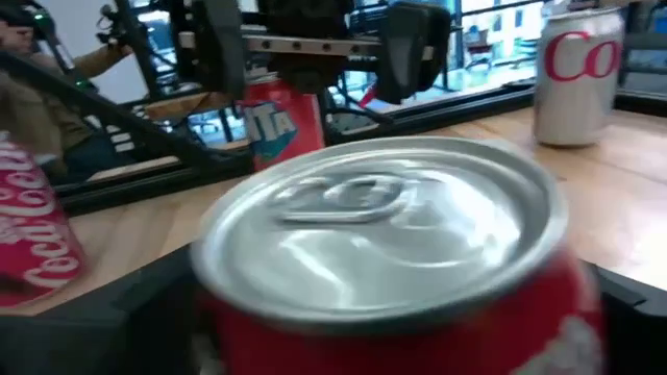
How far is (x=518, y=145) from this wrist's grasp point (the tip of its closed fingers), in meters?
0.33

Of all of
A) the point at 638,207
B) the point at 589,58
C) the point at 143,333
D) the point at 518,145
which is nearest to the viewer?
the point at 143,333

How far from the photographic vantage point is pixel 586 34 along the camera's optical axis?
0.28 meters

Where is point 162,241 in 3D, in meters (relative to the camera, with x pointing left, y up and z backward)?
(0.187, -0.060, -0.362)

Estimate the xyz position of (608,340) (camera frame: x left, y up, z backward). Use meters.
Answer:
(-0.055, -0.031, -0.067)

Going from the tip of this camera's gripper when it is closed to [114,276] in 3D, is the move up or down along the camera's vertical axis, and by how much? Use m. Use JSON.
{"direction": "down", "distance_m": 0.068}

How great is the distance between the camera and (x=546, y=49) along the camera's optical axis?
0.30 metres

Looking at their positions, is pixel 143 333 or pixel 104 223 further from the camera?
pixel 104 223

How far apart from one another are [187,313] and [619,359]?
89 mm

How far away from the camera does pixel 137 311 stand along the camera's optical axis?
58 mm

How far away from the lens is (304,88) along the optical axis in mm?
247

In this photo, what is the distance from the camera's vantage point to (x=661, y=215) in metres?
0.22

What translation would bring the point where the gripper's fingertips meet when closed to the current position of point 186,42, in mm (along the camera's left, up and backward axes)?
(95, 100, -80)

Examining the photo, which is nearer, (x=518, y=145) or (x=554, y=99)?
(x=554, y=99)

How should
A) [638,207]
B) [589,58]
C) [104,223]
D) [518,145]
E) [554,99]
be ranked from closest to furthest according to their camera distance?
[638,207]
[589,58]
[554,99]
[518,145]
[104,223]

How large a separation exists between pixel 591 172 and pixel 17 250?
0.50m

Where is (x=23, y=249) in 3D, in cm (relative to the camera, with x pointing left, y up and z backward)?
(26.4, -5.4, -28.2)

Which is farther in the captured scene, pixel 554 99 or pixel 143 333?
pixel 554 99

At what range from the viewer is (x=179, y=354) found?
0.07 metres

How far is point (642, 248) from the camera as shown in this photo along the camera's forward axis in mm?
203

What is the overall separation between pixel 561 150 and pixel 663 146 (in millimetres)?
75

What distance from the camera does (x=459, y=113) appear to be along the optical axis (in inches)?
18.86

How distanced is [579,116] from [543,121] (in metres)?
0.03

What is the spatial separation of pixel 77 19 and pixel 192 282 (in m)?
3.20

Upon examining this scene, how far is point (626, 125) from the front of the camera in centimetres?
34.9

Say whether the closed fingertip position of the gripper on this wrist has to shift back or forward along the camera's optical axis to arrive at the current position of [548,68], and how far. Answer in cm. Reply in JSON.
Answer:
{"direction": "forward", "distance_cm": 20.0}

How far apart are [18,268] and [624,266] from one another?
44.6 centimetres
